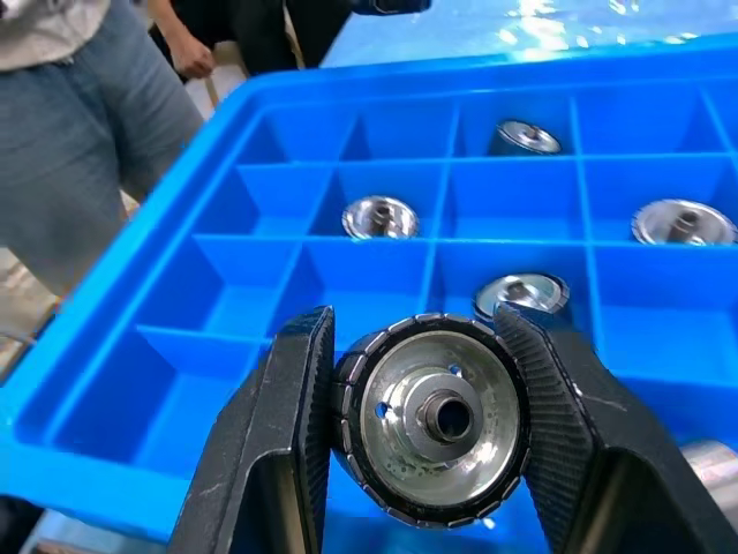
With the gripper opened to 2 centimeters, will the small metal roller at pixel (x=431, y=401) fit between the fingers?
Nope.
